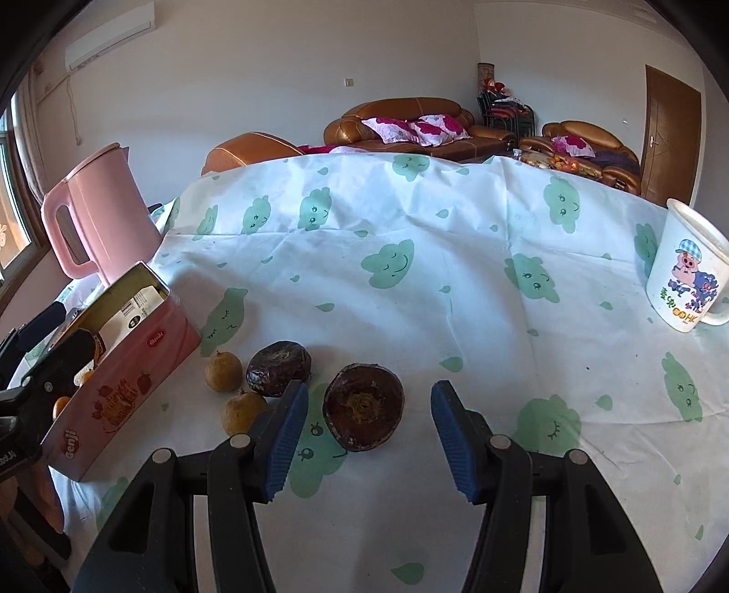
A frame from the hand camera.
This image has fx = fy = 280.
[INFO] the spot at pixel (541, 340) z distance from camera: 0.16 m
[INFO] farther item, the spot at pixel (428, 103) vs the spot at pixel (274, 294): the spot at pixel (428, 103)
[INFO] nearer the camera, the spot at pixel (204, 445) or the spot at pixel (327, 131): the spot at pixel (204, 445)
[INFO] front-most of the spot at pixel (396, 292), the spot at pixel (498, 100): the spot at pixel (396, 292)
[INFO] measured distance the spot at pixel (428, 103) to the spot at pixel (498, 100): 1.19 m
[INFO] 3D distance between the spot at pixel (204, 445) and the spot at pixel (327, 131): 2.77 m
